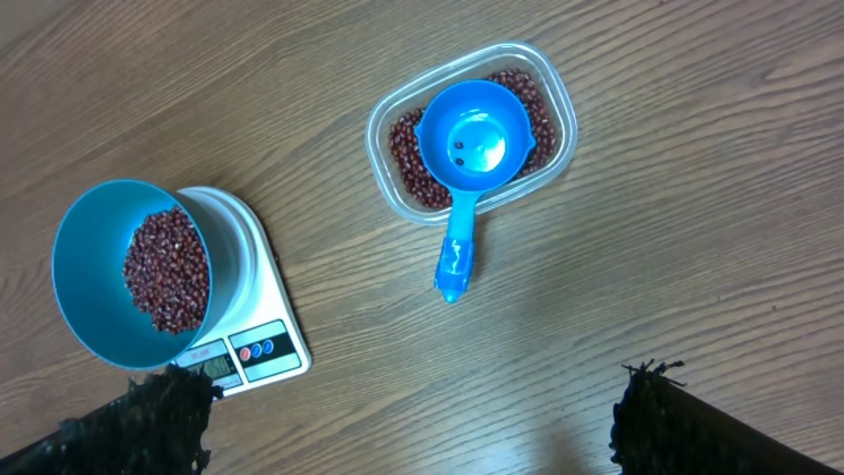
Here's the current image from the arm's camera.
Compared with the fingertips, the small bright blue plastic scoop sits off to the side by 4.5 cm to the right.
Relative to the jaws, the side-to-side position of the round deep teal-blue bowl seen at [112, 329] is 29.5 cm to the left.
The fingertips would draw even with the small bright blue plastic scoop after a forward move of 30.4 cm.
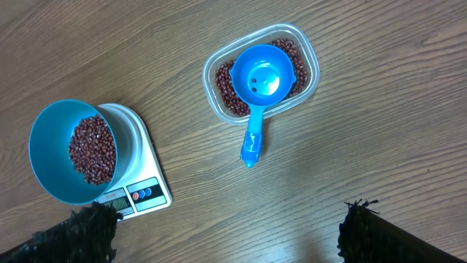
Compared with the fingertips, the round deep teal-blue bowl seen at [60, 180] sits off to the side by 29.8 cm to the left.
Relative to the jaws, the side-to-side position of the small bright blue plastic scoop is 4.5 cm to the right.
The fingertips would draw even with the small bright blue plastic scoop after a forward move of 30.4 cm.
